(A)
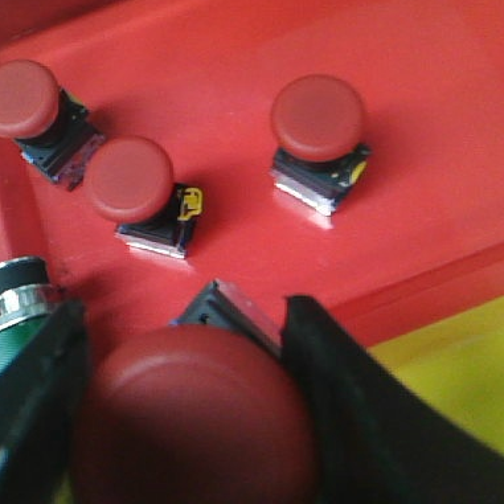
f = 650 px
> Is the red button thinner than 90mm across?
yes
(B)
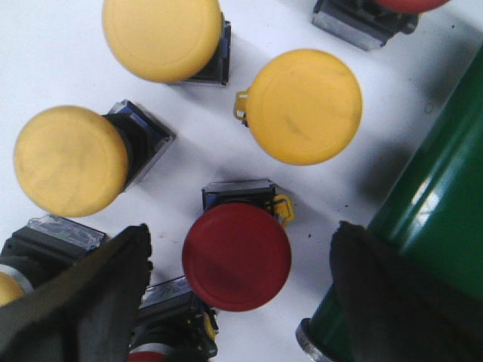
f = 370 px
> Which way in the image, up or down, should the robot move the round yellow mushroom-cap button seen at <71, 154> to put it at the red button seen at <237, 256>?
down
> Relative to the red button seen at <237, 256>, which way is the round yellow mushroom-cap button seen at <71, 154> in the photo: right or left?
left
